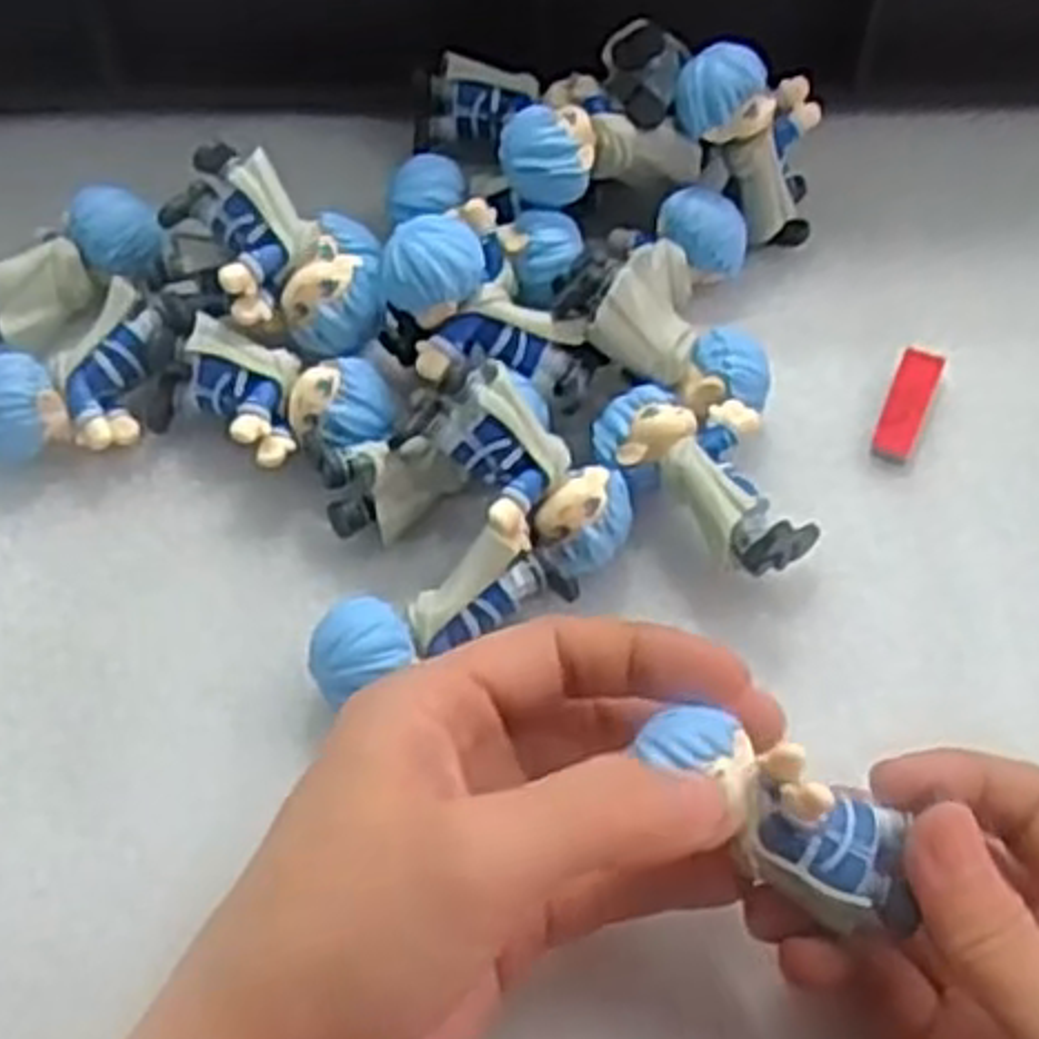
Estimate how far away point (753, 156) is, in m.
0.398
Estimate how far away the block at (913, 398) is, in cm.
39.5
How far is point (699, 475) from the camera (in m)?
0.350
